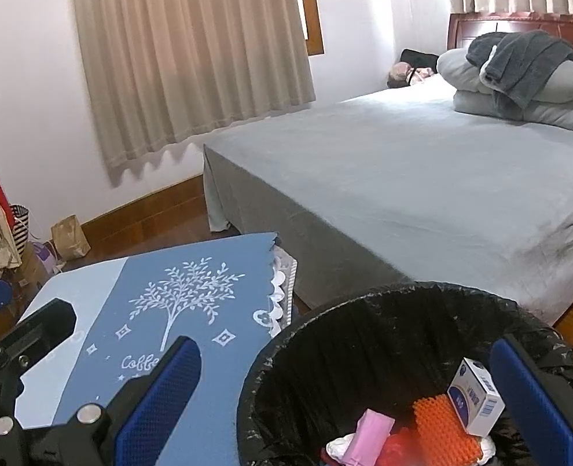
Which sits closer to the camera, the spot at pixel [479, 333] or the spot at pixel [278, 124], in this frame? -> The spot at pixel [479, 333].
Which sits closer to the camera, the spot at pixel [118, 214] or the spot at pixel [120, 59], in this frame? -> The spot at pixel [120, 59].
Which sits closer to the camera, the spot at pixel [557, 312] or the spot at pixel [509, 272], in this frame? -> The spot at pixel [509, 272].
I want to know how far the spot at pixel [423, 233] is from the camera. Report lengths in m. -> 0.636m.
